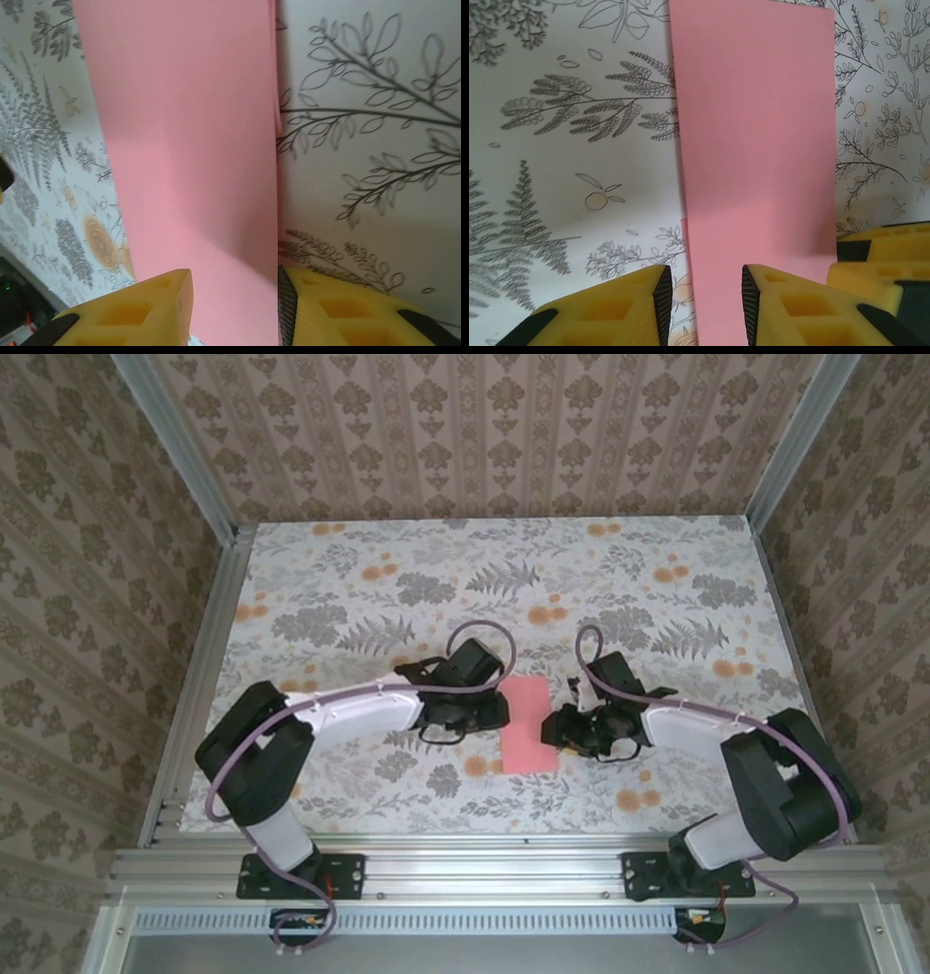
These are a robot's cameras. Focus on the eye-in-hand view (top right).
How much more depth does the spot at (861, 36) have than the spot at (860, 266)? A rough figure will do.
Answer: The spot at (861, 36) is 1in farther back.
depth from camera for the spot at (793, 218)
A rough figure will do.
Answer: Estimated at 6in.
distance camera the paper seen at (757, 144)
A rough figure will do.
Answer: 6in.
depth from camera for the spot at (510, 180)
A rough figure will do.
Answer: Roughly 4in from the viewpoint.
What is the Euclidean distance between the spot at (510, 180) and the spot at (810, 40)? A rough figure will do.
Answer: Somewhere around 6in.
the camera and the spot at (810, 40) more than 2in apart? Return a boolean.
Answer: True
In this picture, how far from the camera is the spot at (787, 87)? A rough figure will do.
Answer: I'd estimate 6in.
